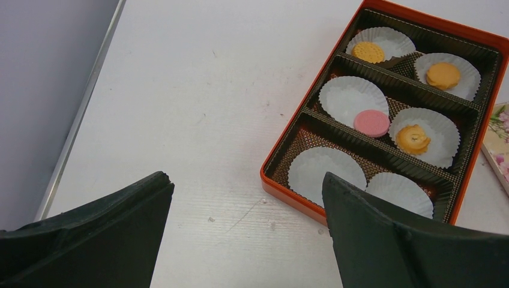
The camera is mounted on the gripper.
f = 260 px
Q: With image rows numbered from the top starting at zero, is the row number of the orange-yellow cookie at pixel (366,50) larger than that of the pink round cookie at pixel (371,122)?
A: no
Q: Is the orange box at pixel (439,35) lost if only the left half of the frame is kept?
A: yes
